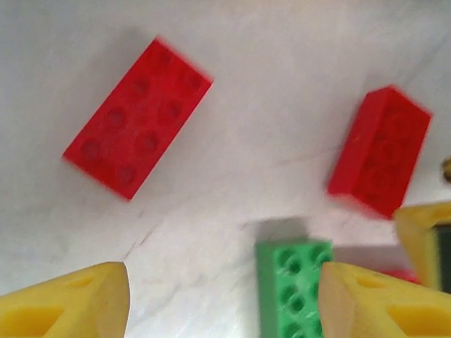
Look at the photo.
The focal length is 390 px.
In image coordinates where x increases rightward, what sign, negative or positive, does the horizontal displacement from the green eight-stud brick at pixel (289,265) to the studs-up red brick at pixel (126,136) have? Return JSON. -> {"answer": "negative"}
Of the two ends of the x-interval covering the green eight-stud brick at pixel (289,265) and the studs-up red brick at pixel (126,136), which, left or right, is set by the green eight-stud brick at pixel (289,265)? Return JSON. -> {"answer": "right"}
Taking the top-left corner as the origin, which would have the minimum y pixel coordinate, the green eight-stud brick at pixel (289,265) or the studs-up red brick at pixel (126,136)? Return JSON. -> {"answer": "the studs-up red brick"}
